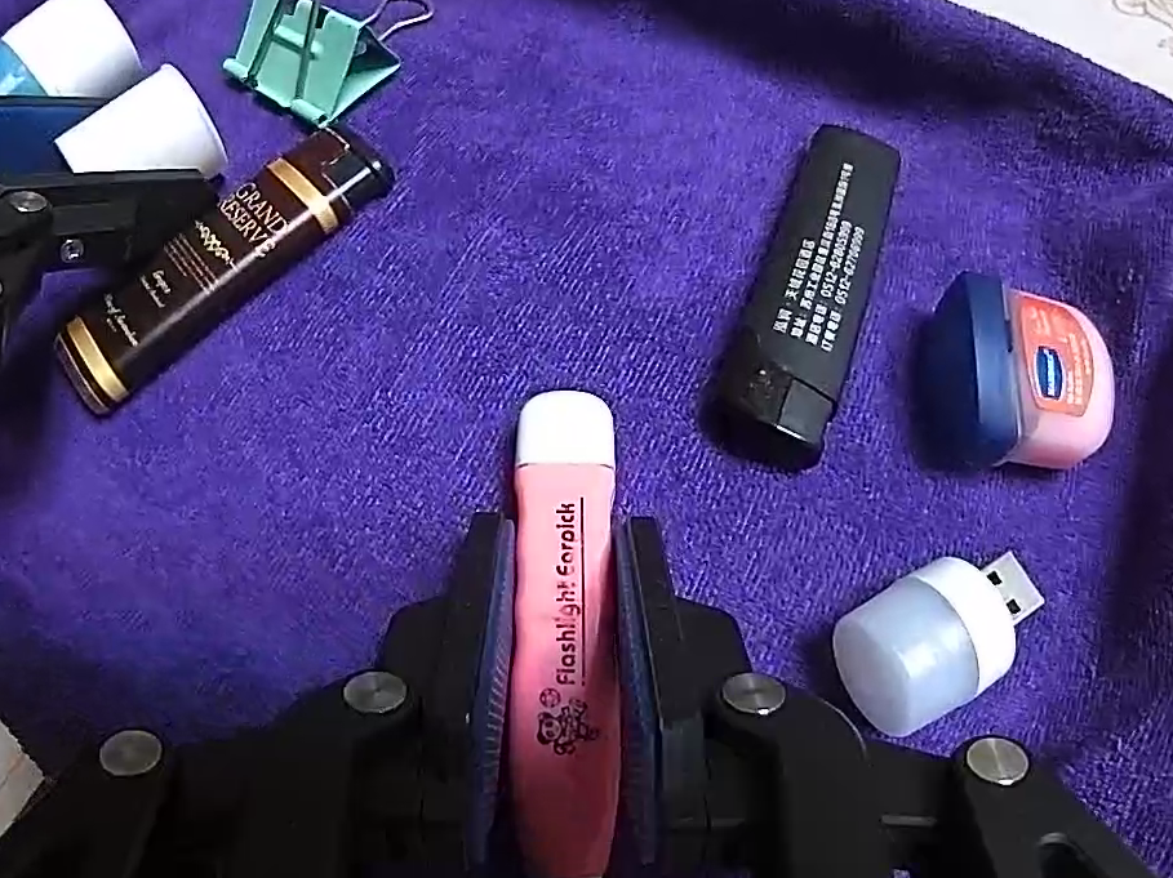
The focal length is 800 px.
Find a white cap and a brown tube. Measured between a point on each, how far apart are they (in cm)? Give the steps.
White cap: at (565, 428), depth ≈ 12.6 cm
Brown tube: at (265, 224), depth ≈ 15.0 cm
Offset in the image plane ≈ 7.0 cm
Depth offset = 15.0 − 12.6 = 2.4 cm
Distance = √(offset in the image plane² + depth offset²) = √(7.0² + 2.4²) = 7.4 cm
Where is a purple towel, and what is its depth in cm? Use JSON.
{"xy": [616, 85], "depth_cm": 18.4}
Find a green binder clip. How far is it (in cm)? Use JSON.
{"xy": [307, 56], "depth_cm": 17.2}
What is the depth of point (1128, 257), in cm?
14.2
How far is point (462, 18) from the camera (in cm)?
19.7
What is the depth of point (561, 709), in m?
0.10
